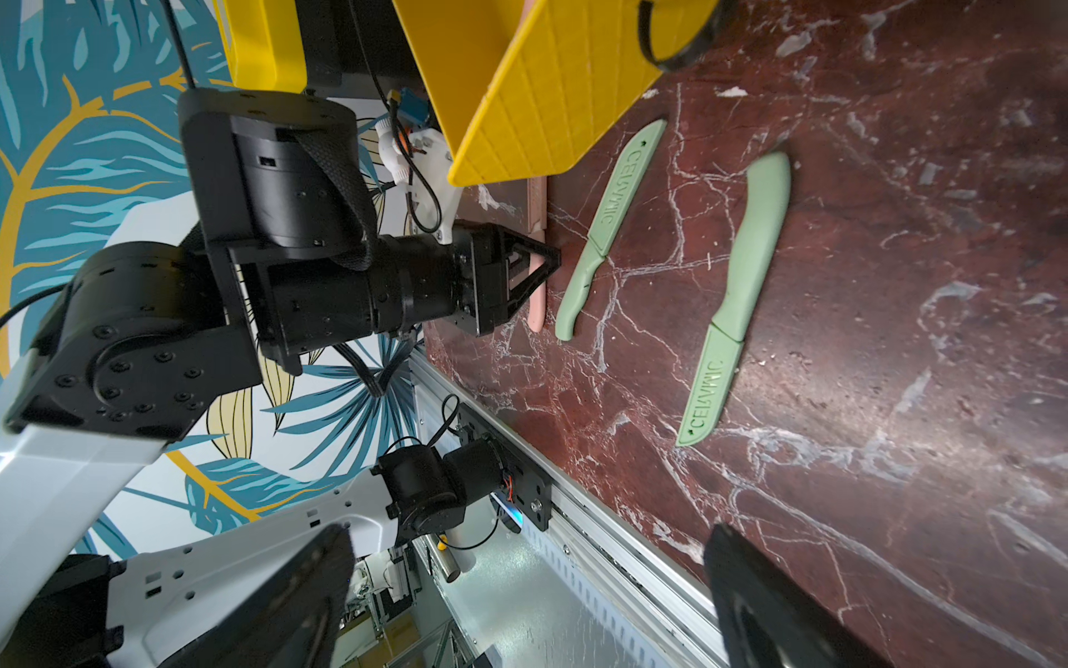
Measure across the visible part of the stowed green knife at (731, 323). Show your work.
Physical size ≈ 15.7 cm
Opposite edges: (701, 440), (776, 152)
Size in pixels = √((776 − 701)² + (440 − 152)²) = 298 px
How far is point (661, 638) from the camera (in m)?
0.312
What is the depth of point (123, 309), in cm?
15.3
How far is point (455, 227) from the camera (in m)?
0.250
